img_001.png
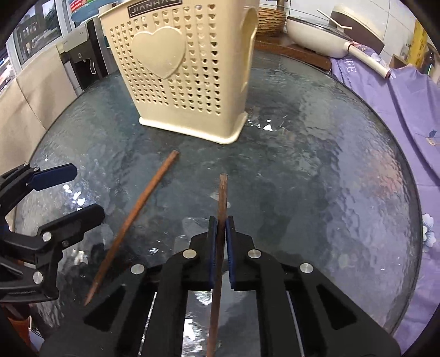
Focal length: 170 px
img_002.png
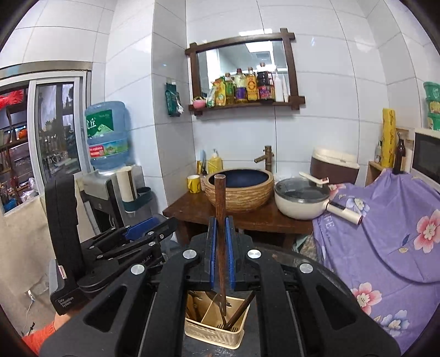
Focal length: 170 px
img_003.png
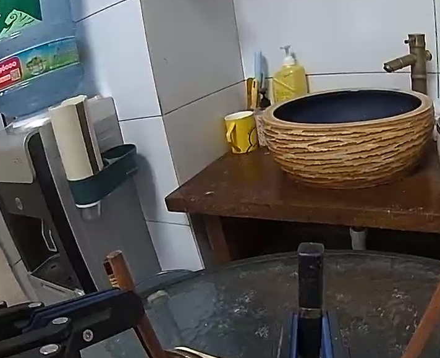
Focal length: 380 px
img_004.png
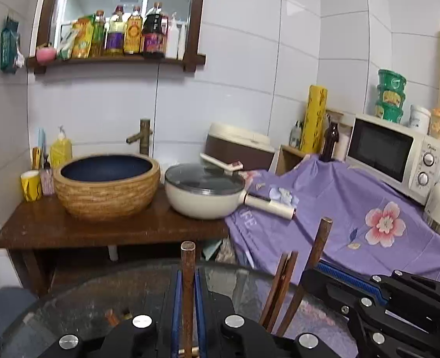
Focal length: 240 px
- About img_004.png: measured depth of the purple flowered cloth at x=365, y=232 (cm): 74
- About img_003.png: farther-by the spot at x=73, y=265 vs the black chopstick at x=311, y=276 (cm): 78
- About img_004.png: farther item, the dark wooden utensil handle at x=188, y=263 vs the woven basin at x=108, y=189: woven basin
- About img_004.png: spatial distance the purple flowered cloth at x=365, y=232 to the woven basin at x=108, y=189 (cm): 87
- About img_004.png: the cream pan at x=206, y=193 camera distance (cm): 73
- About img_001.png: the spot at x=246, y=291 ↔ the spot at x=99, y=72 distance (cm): 98
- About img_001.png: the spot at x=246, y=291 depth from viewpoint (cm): 10
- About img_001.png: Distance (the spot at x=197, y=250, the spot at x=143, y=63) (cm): 16
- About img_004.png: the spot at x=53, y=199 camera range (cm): 78
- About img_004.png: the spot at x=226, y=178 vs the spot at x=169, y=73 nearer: spot at x=226, y=178
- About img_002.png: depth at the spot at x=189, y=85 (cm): 111
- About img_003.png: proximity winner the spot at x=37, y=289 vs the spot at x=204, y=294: spot at x=204, y=294
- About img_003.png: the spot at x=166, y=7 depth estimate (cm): 88
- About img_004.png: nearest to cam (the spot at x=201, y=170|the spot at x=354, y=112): spot at x=201, y=170
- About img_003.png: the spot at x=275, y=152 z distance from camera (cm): 81
